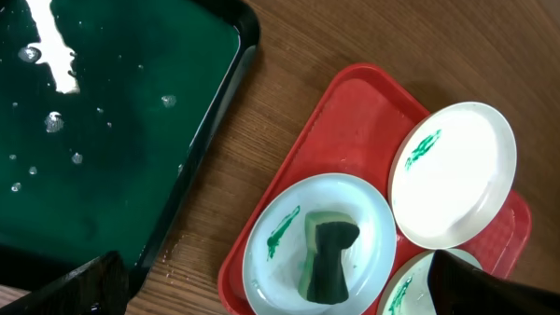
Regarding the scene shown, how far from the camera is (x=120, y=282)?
0.302 feet

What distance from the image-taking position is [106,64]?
24.9 cm

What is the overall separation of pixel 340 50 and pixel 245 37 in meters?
0.109

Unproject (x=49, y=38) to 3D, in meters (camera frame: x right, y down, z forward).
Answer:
(-0.180, -0.093, 0.234)

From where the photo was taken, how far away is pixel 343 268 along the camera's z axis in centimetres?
32.5

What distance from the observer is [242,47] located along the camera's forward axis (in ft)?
0.919

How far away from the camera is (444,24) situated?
0.370 meters

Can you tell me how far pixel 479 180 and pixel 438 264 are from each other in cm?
37.9

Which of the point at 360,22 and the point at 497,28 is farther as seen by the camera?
the point at 497,28

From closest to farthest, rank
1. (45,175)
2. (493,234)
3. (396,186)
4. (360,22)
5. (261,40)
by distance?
(45,175) < (261,40) < (360,22) < (396,186) < (493,234)

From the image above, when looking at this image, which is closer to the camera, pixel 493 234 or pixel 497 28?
pixel 497 28

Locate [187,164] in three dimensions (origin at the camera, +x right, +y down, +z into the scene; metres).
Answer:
(-0.086, 0.007, 0.280)

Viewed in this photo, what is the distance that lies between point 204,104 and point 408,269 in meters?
0.316

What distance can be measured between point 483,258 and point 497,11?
1.136ft

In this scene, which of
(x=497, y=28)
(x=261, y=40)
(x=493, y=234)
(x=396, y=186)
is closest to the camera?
(x=261, y=40)

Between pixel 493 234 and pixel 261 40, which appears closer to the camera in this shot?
pixel 261 40

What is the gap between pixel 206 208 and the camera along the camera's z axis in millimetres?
297

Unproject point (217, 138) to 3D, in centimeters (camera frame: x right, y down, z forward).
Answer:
(-6.1, -1.8, 29.2)

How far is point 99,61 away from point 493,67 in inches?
18.41

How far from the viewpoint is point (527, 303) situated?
0.063 m

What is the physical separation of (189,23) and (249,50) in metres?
0.060

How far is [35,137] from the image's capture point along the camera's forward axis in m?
0.238

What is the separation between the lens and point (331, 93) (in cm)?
31.9
